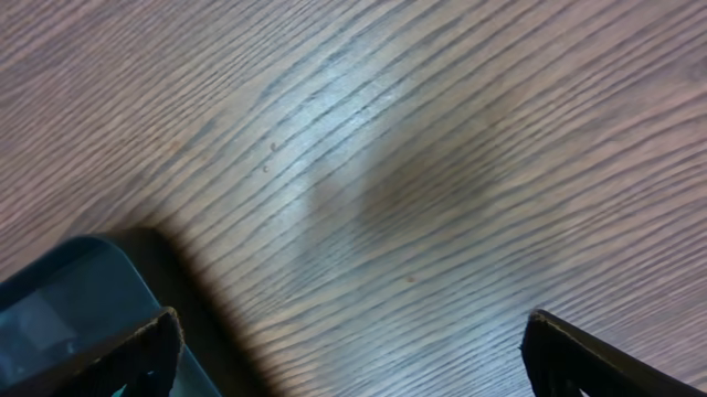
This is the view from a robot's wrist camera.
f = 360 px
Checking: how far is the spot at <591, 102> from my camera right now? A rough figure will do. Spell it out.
nineteen centimetres
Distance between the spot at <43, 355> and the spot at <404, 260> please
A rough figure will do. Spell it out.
twenty-six centimetres
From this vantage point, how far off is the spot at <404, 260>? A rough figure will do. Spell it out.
twenty-two centimetres
